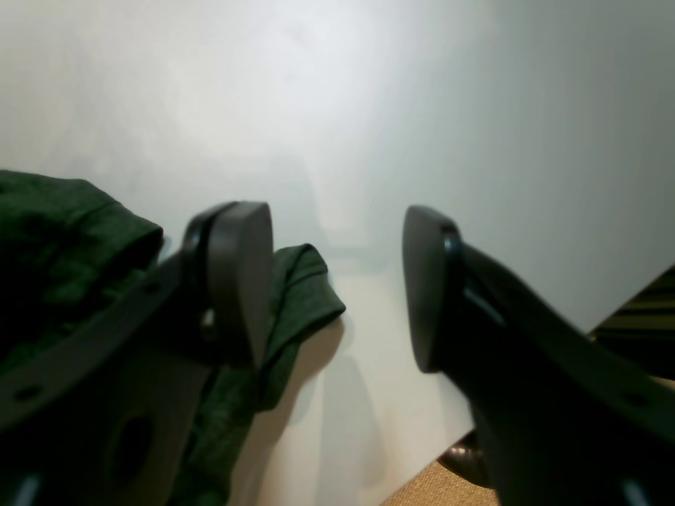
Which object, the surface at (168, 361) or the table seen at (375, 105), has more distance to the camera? the table seen at (375, 105)
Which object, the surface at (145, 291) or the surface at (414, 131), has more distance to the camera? the surface at (414, 131)
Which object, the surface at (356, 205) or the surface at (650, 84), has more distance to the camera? the surface at (650, 84)
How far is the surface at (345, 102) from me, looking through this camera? around 204 mm
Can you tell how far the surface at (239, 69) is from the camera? around 203 mm
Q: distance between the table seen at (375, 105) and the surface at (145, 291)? around 165 mm
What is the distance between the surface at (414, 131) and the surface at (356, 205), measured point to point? around 52 mm
